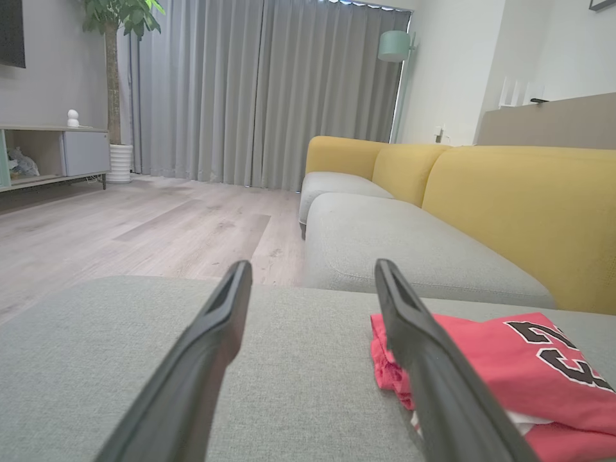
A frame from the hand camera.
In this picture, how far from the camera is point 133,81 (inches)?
Depth: 135 inches.
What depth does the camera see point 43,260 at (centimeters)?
Approximately 128 centimeters.
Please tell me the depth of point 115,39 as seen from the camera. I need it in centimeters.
Around 273 centimeters.
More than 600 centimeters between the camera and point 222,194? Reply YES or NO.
NO
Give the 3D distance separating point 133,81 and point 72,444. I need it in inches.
Somewhere around 160 inches.
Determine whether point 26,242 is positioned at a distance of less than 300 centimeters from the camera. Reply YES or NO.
YES
